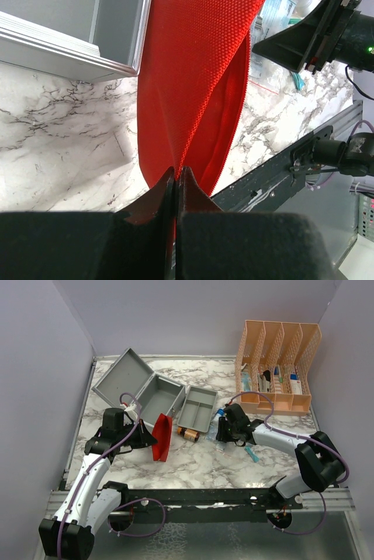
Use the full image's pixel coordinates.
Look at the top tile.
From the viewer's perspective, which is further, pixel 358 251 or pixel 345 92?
pixel 358 251

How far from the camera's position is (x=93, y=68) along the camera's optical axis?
0.141m

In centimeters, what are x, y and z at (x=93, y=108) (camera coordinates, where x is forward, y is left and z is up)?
(24.3, 10.2, 3.7)

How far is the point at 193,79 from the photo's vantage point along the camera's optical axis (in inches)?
4.19

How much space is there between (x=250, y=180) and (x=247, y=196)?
3.2cm

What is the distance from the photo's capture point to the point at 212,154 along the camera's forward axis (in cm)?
16.9

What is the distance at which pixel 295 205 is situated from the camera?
0.552 metres

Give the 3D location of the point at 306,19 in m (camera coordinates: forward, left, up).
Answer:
(0.283, -0.147, 0.154)

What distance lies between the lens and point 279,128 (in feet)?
1.518

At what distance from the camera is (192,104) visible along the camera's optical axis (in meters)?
0.109

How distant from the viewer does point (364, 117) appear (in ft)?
2.352

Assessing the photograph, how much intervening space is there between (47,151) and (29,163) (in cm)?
1.8

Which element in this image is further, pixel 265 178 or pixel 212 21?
pixel 265 178

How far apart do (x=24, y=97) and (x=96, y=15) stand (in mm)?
105

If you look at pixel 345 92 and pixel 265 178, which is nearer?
pixel 265 178

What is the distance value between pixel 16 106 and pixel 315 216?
71.6 cm

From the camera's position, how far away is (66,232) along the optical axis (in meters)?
0.031
